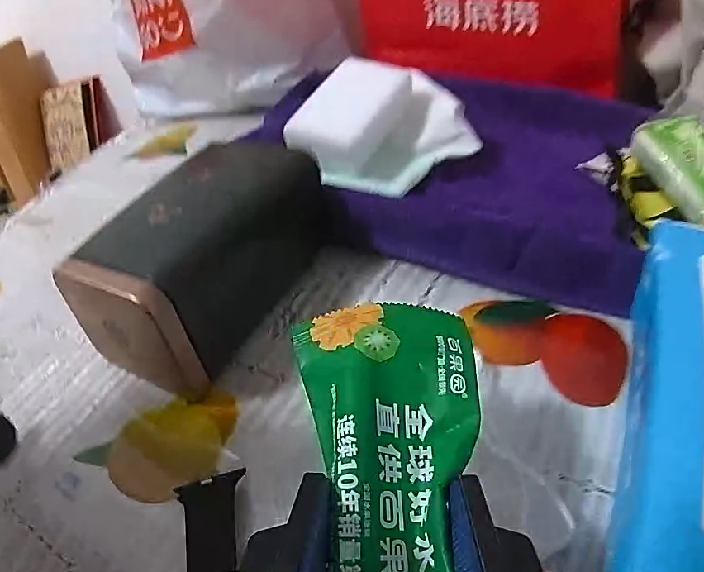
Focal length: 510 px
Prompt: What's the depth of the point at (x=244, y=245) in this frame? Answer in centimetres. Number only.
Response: 21.8

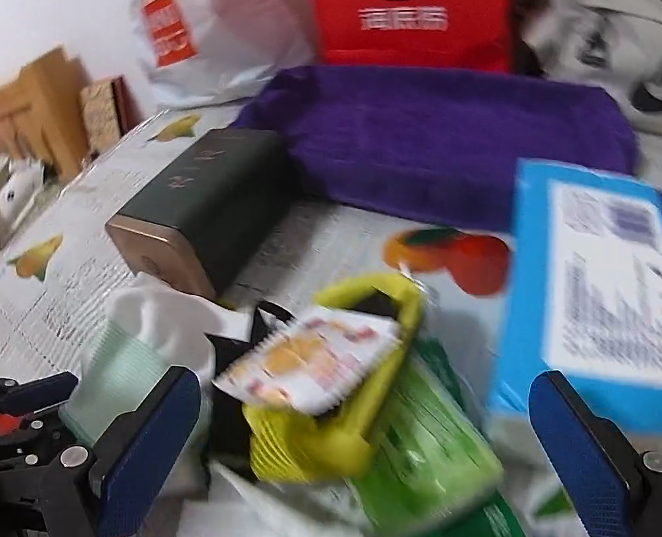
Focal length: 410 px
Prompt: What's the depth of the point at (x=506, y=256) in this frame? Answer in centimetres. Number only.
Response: 24.2

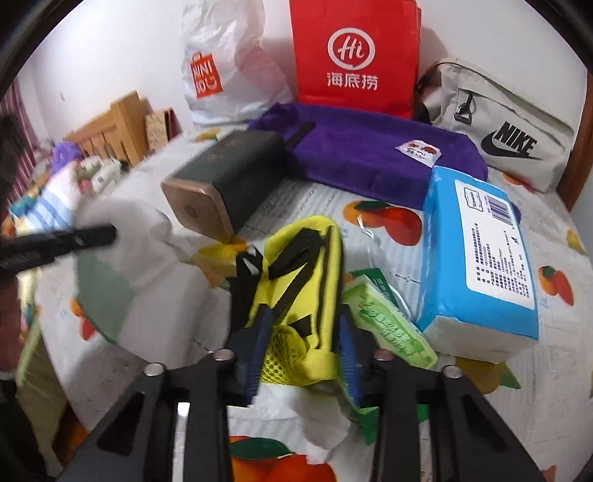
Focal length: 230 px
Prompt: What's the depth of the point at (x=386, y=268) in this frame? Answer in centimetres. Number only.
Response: 18.5

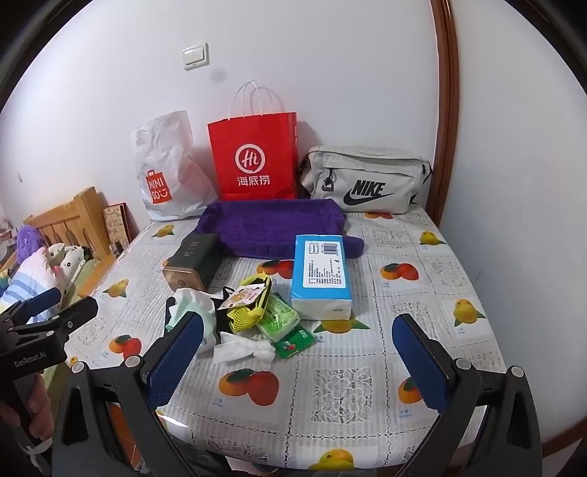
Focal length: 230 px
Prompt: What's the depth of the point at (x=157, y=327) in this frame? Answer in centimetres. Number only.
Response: 33.0

